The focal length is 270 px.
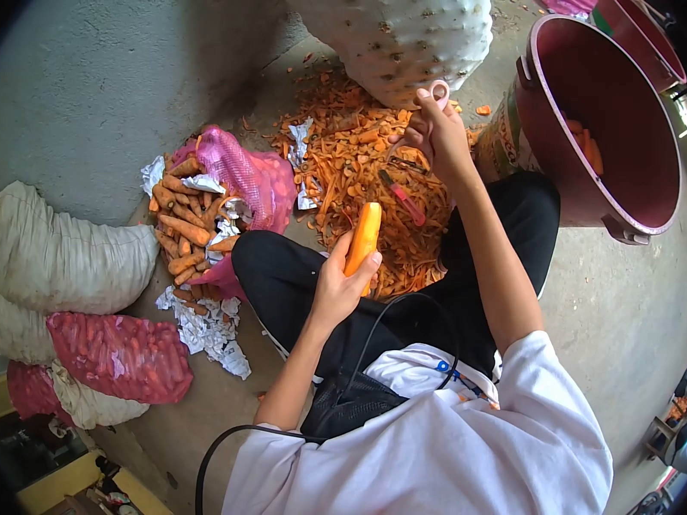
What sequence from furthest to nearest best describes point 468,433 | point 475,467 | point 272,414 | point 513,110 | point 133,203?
point 133,203 → point 513,110 → point 272,414 → point 468,433 → point 475,467

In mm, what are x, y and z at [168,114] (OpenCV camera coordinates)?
(-680, -552, 744)

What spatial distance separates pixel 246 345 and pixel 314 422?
0.672m

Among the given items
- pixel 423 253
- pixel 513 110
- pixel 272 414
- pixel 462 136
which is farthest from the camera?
pixel 423 253

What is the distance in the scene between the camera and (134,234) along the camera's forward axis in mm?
852

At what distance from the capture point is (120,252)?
2.440 ft

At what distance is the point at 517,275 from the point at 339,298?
8.70 inches

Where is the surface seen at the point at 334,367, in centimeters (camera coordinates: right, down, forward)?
(-1.5, 17.9, 40.4)

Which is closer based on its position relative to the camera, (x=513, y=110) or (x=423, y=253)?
(x=513, y=110)

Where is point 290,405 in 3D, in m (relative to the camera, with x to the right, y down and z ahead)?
(-0.075, 0.205, 0.321)

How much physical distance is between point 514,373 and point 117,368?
1134 mm

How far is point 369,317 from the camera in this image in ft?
1.375

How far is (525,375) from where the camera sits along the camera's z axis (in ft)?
0.694

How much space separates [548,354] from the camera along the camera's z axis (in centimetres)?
21.1

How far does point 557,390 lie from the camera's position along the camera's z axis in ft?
0.578

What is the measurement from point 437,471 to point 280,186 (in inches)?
27.96

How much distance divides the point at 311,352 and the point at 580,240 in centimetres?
95.6

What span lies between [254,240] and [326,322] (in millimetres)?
217

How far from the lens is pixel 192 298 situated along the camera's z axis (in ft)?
3.010

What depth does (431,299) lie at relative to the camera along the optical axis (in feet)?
1.255

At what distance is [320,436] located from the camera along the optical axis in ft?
1.017

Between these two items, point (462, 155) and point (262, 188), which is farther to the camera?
point (262, 188)
